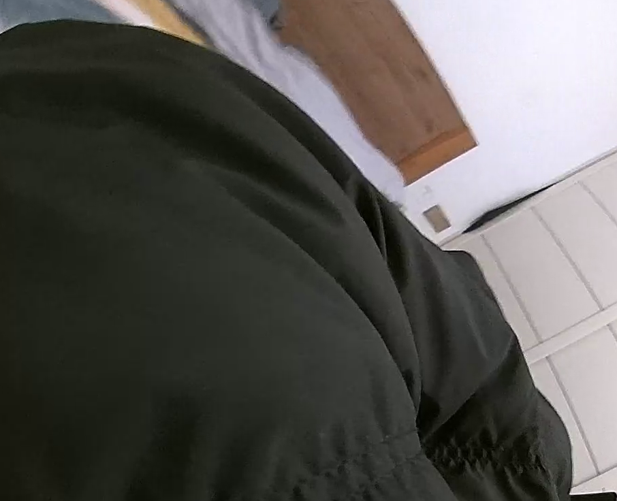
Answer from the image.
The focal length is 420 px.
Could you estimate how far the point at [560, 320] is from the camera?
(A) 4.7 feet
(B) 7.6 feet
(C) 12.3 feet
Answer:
A
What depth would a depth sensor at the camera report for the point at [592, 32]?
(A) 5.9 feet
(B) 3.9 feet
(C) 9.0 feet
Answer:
B
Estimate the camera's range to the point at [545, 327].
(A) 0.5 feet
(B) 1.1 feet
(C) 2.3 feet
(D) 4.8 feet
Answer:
D
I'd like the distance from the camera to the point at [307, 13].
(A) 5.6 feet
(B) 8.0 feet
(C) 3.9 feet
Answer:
C
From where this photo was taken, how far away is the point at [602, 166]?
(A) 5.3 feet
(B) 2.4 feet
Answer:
A
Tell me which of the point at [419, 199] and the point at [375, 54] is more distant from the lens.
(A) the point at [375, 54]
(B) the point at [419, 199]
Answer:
B
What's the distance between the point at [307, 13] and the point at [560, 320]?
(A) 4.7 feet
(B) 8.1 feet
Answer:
A
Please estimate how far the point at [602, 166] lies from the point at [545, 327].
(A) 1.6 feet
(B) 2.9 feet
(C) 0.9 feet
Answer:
B
